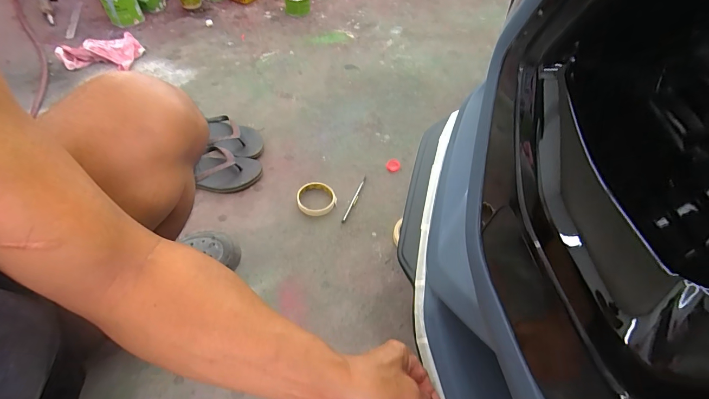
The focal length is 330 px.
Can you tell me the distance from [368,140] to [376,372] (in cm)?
66.3

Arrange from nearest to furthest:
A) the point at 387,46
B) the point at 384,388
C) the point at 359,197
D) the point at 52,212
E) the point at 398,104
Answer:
the point at 52,212 < the point at 384,388 < the point at 359,197 < the point at 398,104 < the point at 387,46

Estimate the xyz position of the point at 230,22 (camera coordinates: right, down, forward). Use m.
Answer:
(-0.464, -0.663, 1.249)

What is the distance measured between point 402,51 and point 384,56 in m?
0.09

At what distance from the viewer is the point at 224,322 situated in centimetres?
28.6

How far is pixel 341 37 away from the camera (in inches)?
46.25

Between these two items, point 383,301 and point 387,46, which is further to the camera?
point 387,46

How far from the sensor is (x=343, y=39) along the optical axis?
1170 mm

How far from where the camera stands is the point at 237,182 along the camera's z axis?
767 millimetres

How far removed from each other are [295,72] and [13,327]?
945 mm

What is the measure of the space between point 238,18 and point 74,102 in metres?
1.13

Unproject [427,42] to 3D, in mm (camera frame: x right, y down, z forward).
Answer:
(258, -552, 1173)

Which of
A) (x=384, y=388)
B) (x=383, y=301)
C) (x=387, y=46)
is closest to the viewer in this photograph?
(x=384, y=388)

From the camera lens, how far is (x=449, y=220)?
452 mm

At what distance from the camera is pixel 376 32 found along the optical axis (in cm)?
123.4

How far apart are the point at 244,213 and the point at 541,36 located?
64.7 centimetres

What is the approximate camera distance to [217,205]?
0.75m

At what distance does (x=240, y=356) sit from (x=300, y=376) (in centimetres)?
5.4

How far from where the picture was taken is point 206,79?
1.02m

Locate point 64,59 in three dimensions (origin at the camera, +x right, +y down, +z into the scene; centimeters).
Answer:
(-88.2, -42.6, 101.2)

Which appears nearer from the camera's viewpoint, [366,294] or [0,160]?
[0,160]

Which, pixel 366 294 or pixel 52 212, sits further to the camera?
pixel 366 294

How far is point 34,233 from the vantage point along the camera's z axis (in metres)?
0.21
